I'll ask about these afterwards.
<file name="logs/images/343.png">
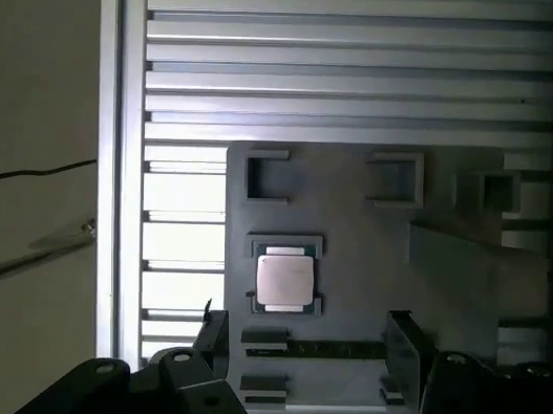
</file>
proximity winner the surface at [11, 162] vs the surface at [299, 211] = surface at [299, 211]
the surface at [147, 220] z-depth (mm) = 333
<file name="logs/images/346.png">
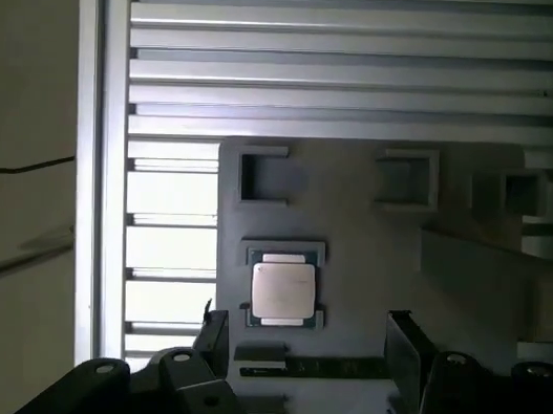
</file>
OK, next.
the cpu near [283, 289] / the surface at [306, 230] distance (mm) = 45
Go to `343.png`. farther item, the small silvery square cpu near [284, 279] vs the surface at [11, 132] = surface at [11, 132]
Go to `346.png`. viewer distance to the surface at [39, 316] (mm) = 1139
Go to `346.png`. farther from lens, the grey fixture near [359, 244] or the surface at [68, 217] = surface at [68, 217]
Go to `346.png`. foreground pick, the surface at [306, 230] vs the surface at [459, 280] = surface at [459, 280]
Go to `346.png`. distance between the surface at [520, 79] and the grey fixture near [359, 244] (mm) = 167
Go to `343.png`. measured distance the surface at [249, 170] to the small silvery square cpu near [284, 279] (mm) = 86
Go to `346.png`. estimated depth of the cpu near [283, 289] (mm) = 281
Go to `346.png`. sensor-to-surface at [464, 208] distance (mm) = 295
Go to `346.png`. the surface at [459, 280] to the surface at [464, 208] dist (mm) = 83
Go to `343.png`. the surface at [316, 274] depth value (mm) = 327
